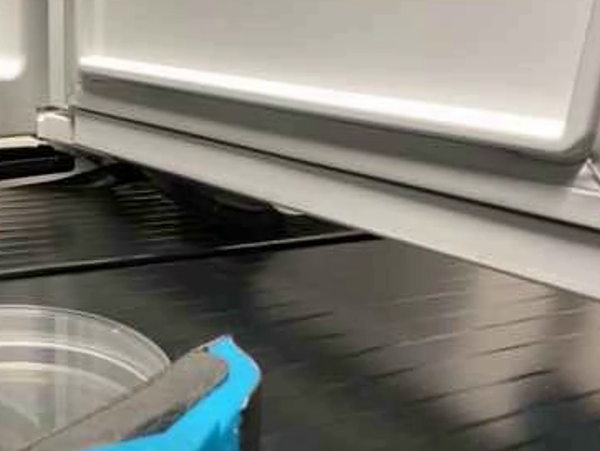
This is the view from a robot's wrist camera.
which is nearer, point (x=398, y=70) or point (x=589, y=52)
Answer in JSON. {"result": "point (x=589, y=52)"}
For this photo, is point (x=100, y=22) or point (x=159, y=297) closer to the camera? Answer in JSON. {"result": "point (x=159, y=297)"}
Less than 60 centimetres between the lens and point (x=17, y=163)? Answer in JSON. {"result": true}
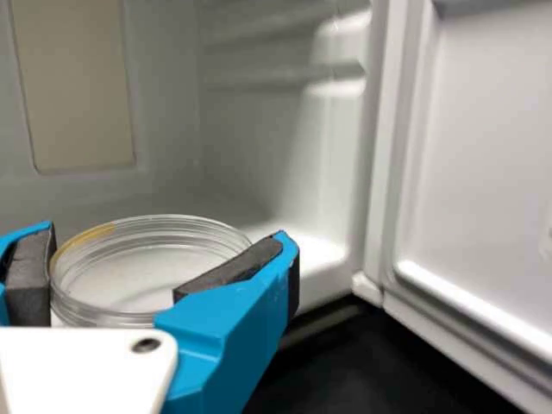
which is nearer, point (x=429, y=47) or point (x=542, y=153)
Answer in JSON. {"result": "point (x=542, y=153)"}
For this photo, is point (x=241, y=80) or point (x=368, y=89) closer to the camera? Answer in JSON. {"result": "point (x=368, y=89)"}
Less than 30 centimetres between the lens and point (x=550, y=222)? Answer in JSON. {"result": true}
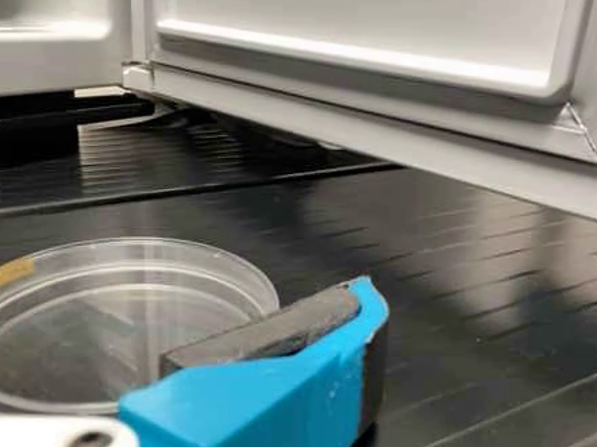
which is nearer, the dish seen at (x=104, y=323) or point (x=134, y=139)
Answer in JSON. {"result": "dish seen at (x=104, y=323)"}
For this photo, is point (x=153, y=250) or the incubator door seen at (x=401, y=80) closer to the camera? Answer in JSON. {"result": "point (x=153, y=250)"}
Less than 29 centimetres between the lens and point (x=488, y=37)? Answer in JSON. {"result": true}
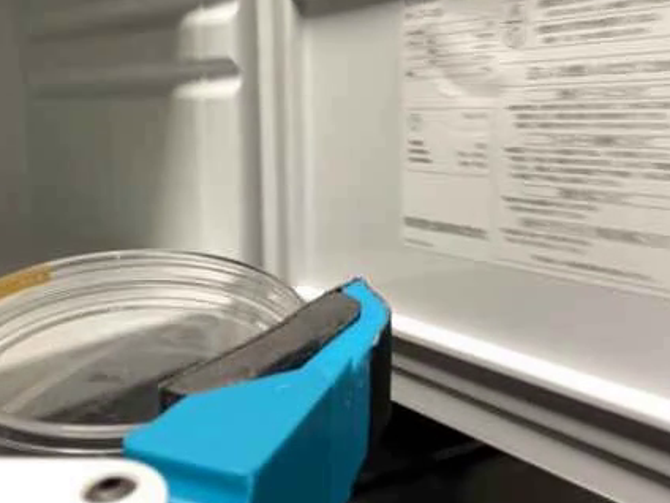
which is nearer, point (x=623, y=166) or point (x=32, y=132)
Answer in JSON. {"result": "point (x=623, y=166)"}
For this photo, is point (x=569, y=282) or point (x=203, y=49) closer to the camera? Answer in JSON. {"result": "point (x=569, y=282)"}
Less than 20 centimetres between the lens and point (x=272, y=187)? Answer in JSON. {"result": false}
